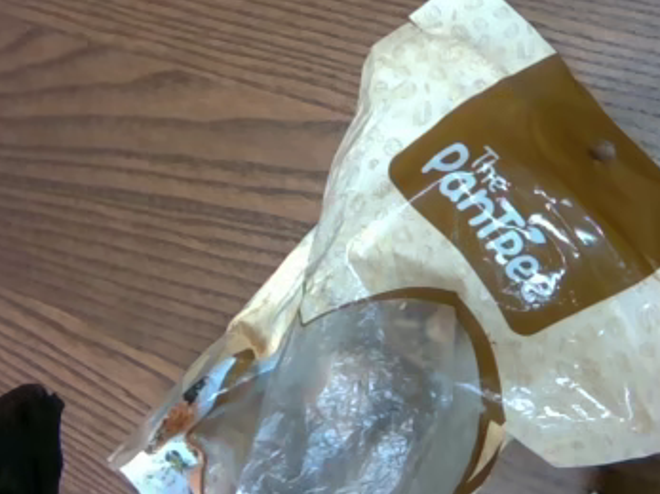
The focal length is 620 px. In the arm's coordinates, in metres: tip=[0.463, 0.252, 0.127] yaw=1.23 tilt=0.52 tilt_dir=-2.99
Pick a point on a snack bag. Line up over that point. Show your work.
Snack bag: at (512, 299)
Where the gripper would land: (465, 324)
Offset right in the image ≈ 0.013 m
Offset up in the image ≈ 0.008 m
Image right, in the arm's axes = (cos(yaw), sin(yaw)) = (cos(1.23), sin(1.23)) = (0.334, 0.942)
Image up, in the arm's axes = (-sin(yaw), cos(yaw)) = (-0.942, 0.334)
Move = offset right · image right + offset up · image up = 0.013 · (0.334, 0.942) + 0.008 · (-0.942, 0.334) = (-0.003, 0.015) m
Target = tip + move = (0.463, 0.252) + (-0.003, 0.015) = (0.460, 0.267) m
Length of the move = √((-0.003)² + 0.015²) = 0.015 m
Lined up already (within 0.02 m)? 0.015 < 0.02, so yes
